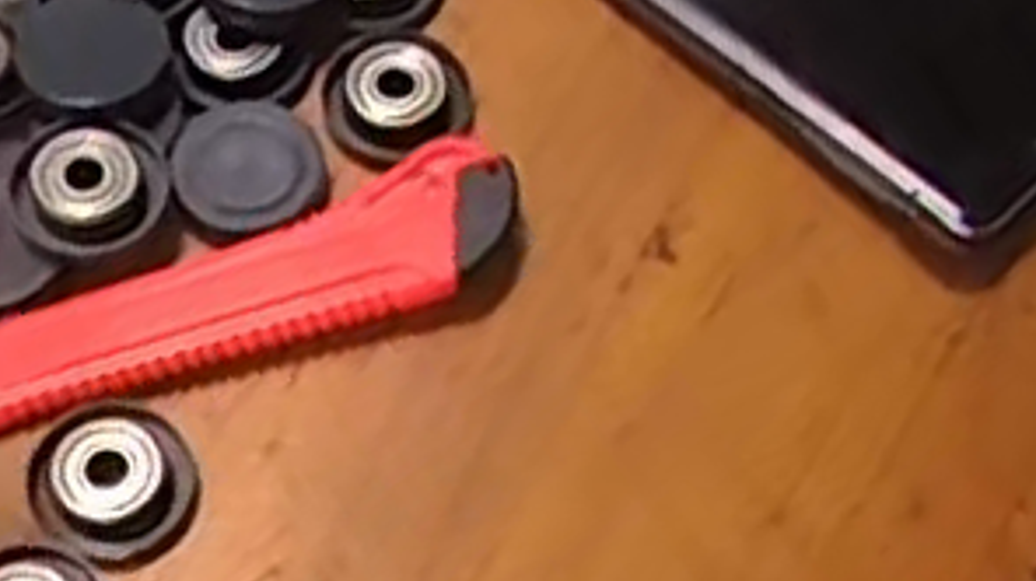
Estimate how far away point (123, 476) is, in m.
0.389
